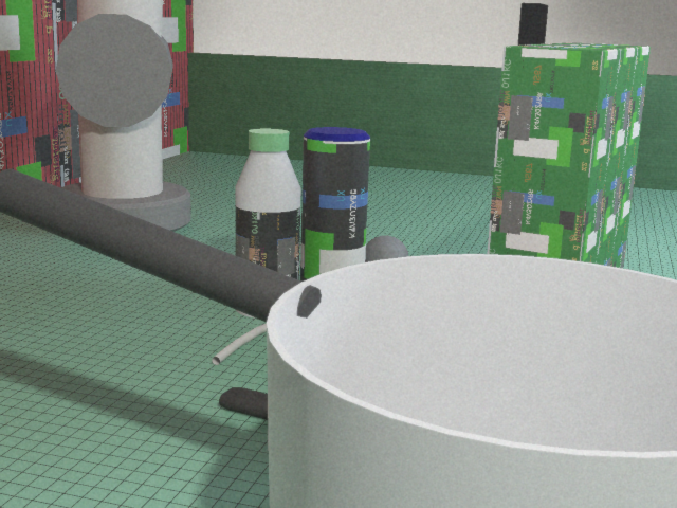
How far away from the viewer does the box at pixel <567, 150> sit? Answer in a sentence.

The depth is 515 millimetres.

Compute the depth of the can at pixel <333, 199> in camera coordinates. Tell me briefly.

687 millimetres or so.

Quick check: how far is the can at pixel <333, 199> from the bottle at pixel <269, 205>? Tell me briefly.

Estimated: 65 millimetres.

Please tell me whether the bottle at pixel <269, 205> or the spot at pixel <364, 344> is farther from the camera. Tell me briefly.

The bottle at pixel <269, 205>, I'd say.

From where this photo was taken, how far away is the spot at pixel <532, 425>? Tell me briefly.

Roughly 435 millimetres from the viewpoint.

